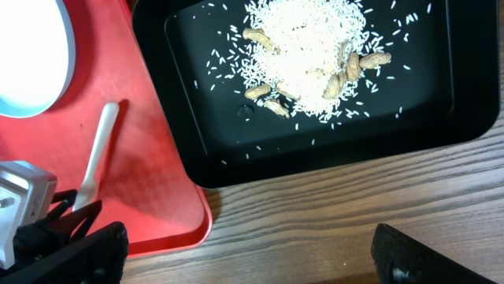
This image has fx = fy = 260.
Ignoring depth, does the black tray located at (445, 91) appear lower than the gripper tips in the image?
no
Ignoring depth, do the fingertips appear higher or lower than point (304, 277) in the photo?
higher
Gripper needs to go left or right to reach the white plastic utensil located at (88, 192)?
left
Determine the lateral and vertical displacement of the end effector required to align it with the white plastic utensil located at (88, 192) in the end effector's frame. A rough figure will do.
left 20 cm, then down 12 cm
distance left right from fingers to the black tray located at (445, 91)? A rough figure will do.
right 18 cm
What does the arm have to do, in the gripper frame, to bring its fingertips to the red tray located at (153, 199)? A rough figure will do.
left 12 cm, then down 13 cm, then forward 19 cm
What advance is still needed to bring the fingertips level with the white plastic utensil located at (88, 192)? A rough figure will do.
about 19 cm
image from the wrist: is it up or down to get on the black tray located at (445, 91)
up
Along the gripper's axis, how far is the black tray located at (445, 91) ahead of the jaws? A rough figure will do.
about 16 cm
